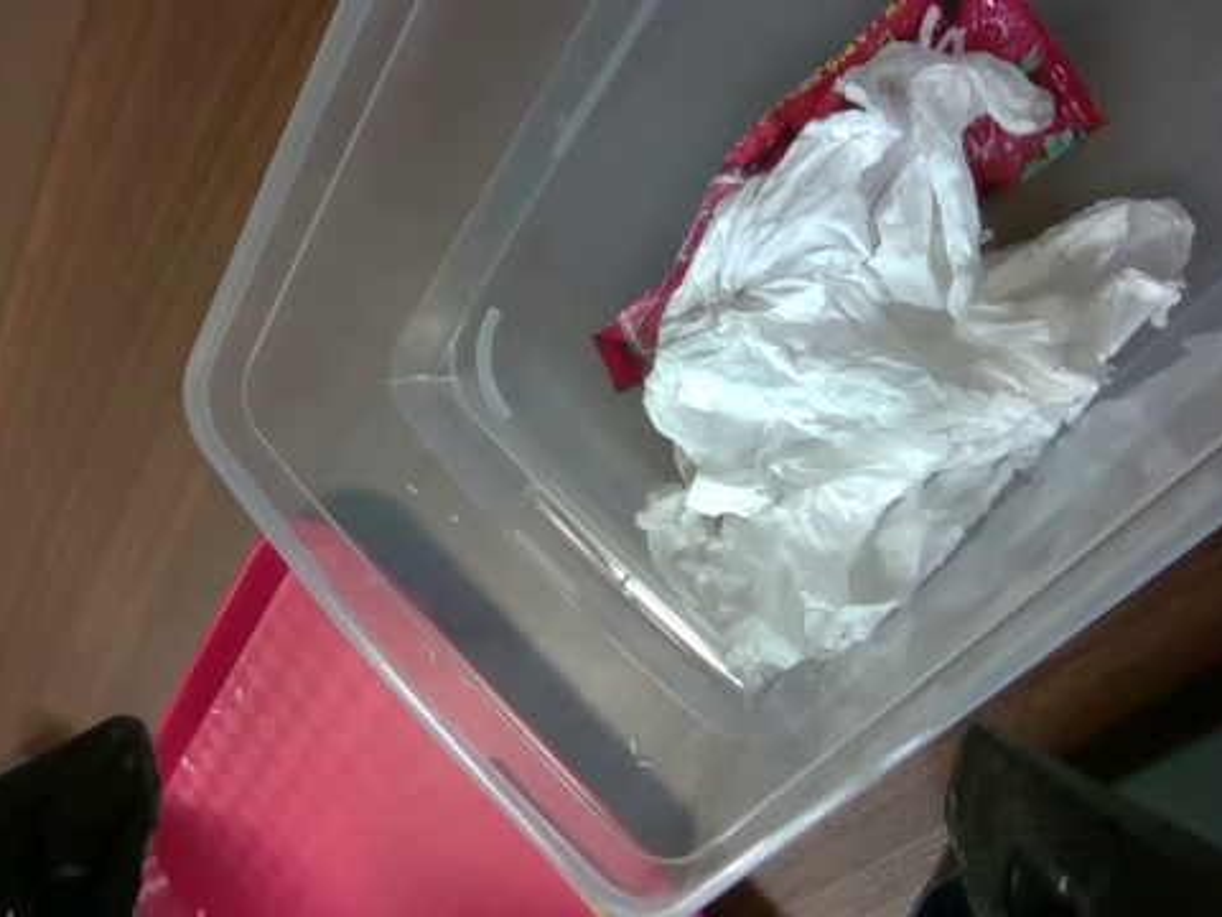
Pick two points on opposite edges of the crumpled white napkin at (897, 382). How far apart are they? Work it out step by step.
True span ~ 10.0 cm
Opposite edges: (716, 214), (1005, 483)
Span in the image = sqrt((1005 - 716)**2 + (483 - 214)**2) = 395 px
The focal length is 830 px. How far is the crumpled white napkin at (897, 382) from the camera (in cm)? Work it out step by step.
Distance from the camera = focal length * true span / span in the image = 830 * 10.0 / 395 = 21.0 cm
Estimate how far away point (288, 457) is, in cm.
23.1
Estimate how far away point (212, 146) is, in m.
0.348
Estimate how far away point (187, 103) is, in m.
0.350
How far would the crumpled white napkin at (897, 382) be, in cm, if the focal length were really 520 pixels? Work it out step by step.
Distance from the camera = focal length * true span / span in the image = 520 * 10.0 / 395 = 13.2 cm
